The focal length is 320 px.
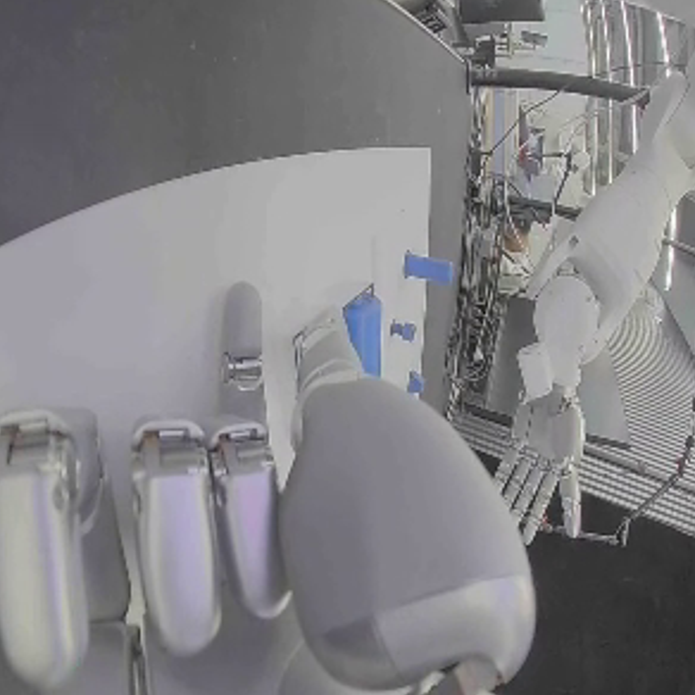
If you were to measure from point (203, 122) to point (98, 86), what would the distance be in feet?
0.134

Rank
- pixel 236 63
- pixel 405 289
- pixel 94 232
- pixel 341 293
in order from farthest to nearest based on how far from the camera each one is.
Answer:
1. pixel 405 289
2. pixel 341 293
3. pixel 236 63
4. pixel 94 232

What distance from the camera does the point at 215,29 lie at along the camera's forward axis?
9.7cm

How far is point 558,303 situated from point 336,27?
0.330 meters

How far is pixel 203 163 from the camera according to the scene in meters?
0.105

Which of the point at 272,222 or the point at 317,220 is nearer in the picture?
the point at 272,222

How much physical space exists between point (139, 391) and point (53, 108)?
7.7 centimetres

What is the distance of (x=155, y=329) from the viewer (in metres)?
0.096

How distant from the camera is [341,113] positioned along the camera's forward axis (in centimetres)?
18.1

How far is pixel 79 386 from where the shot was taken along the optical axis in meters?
0.074

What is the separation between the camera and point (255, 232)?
0.431 feet

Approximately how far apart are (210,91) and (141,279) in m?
0.064

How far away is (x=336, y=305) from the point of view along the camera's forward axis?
197 millimetres

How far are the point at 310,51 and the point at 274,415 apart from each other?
0.520 feet

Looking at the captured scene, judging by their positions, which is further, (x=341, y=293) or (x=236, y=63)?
(x=341, y=293)

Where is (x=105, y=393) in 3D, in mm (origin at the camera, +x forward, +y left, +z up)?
(82, 75, -11)

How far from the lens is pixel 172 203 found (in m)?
0.096

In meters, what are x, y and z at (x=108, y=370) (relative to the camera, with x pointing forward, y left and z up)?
(0.082, 0.074, -0.005)

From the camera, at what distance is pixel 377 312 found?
0.188m

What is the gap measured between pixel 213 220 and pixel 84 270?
0.167 ft

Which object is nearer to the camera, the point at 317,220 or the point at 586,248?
the point at 317,220

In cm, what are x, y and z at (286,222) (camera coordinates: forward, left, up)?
(14.8, 2.8, 4.8)

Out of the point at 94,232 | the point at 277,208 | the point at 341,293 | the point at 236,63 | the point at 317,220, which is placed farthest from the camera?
the point at 341,293
